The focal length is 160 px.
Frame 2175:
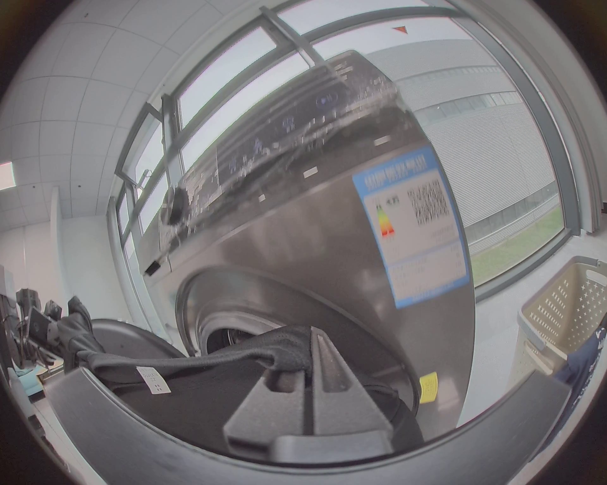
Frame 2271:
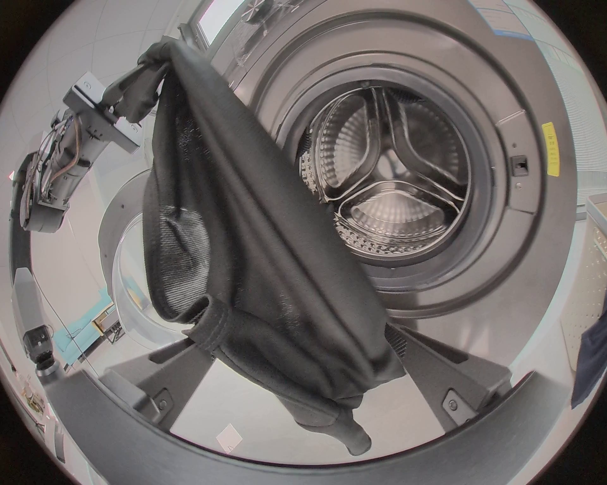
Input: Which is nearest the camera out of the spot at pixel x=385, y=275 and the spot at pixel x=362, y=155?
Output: spot at pixel x=385, y=275
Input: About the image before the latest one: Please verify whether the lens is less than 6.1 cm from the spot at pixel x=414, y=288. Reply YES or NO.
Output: NO
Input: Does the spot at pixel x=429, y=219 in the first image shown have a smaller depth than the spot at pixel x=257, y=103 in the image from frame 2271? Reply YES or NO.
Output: YES
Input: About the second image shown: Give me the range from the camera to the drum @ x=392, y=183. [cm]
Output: 41.4
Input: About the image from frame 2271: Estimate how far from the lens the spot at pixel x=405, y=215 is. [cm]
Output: 44.2
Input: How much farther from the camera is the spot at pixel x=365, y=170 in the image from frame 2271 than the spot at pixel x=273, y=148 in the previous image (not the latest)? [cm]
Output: 31.0
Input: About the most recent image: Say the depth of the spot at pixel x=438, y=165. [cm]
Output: 32.2
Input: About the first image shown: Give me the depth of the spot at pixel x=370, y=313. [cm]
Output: 12.9
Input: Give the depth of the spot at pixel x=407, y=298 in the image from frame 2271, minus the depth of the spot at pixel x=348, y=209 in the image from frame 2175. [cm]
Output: 11.6
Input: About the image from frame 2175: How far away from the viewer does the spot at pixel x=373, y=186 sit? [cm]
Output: 11.2
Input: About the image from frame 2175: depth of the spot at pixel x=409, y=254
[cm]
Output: 11.0
